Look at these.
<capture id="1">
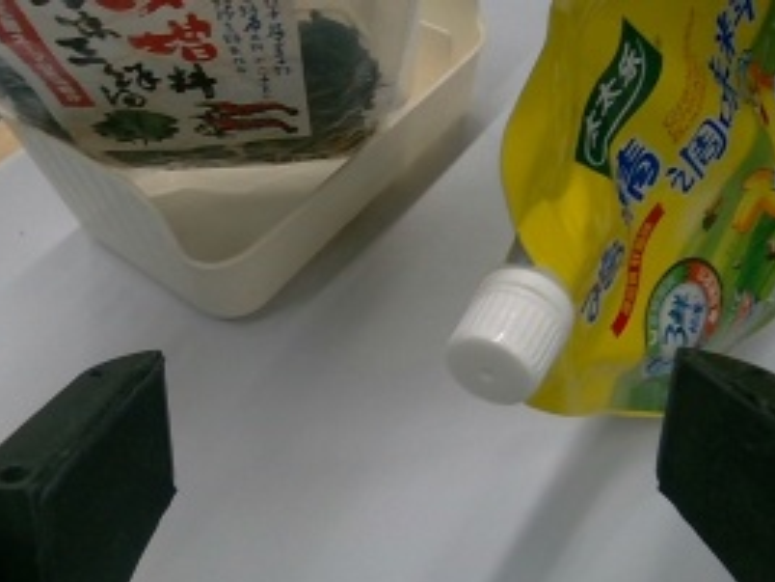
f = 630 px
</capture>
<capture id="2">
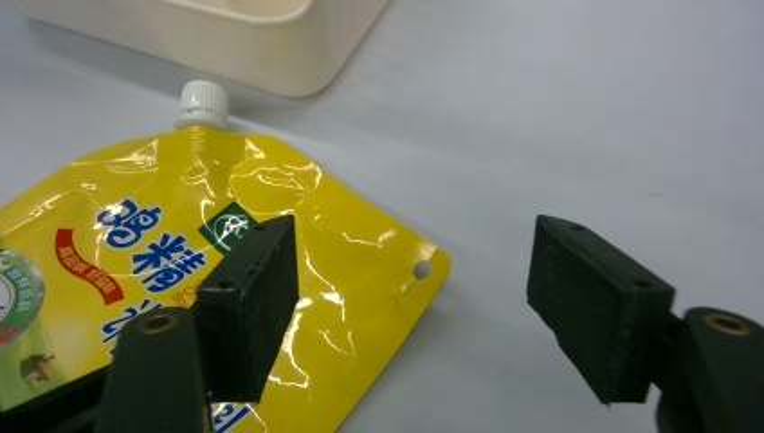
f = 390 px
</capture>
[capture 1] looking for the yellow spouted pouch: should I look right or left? Right
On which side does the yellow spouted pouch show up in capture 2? Left
